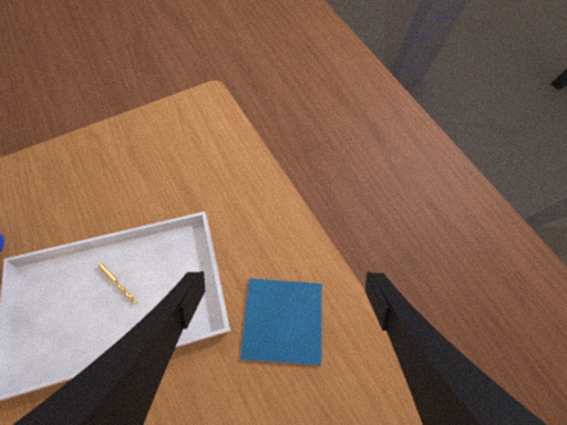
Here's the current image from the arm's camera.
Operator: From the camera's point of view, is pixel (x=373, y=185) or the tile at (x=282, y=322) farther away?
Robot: pixel (x=373, y=185)
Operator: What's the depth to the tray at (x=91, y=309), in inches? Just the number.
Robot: 13.4
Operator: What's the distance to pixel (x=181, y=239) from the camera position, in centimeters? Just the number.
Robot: 38.0
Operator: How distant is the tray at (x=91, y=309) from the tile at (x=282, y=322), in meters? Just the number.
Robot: 0.219
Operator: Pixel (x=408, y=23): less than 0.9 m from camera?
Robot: no
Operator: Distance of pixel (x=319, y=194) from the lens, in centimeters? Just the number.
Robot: 42.4
